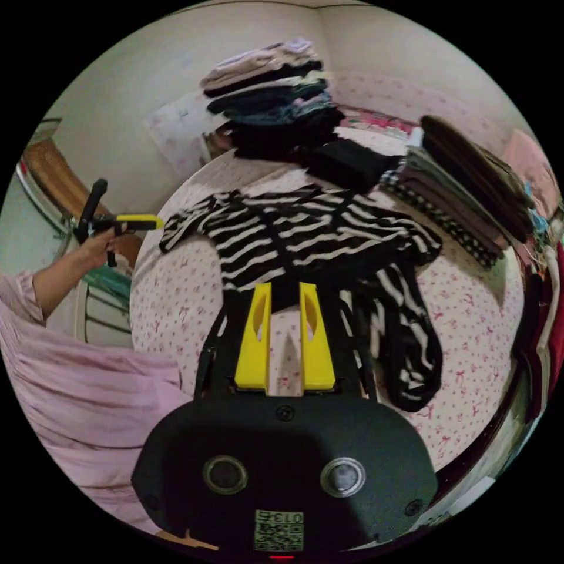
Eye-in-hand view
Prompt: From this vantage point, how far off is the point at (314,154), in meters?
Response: About 0.285 meters from the camera.

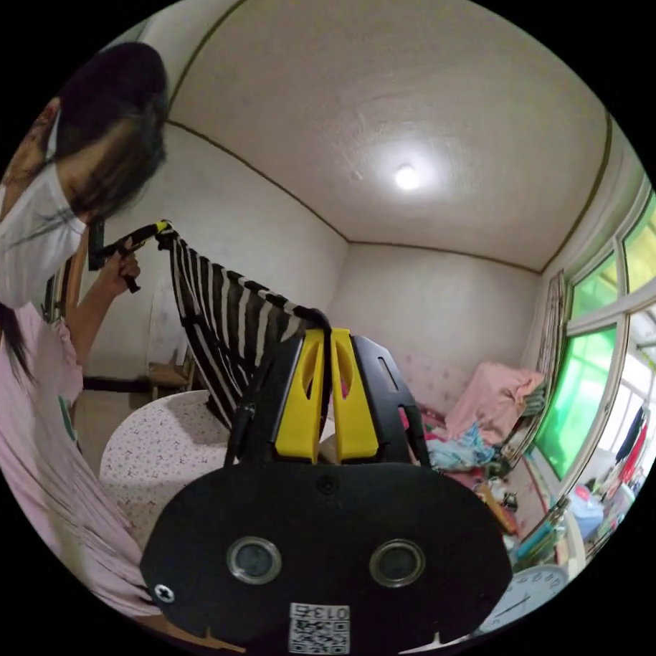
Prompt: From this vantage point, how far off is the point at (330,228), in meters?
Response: About 2.795 meters from the camera.

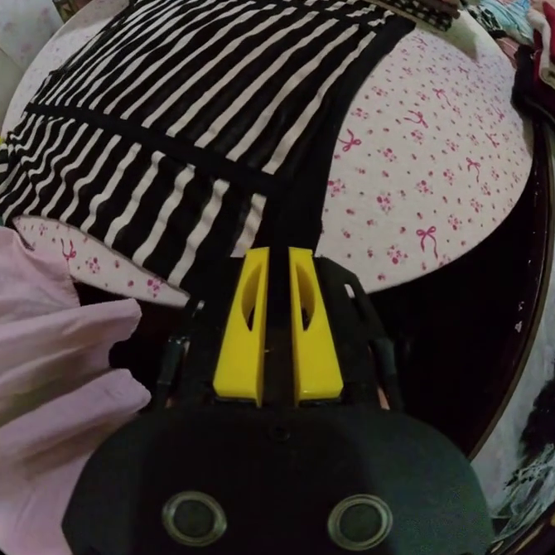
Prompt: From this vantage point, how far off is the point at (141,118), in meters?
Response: About 0.166 meters from the camera.

